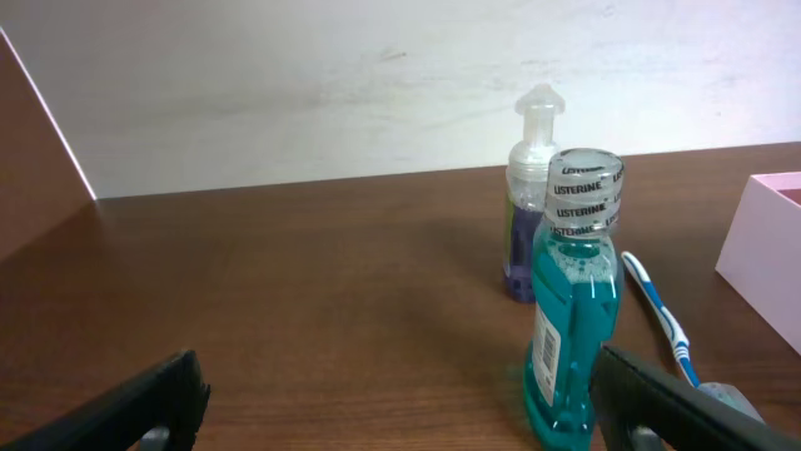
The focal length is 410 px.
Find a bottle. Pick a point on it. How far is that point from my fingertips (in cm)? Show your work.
Where the fingertips would meet: at (397, 369), depth ≈ 9.5 cm
Bottle: at (577, 268), depth ≈ 18.4 cm
Forward = object depth − fingertip depth = 18.4 − 9.5 = 8.9 cm
Right of the fingertips ≈ 8.1 cm
Down from the fingertips ≈ -1.4 cm
Total distance = √(forward² + right² + down²) = √(8.9² + 8.1² + (-1.4)²) = 12.1 cm
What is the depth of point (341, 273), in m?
0.42
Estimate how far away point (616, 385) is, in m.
0.09
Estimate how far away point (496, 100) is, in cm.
56.9
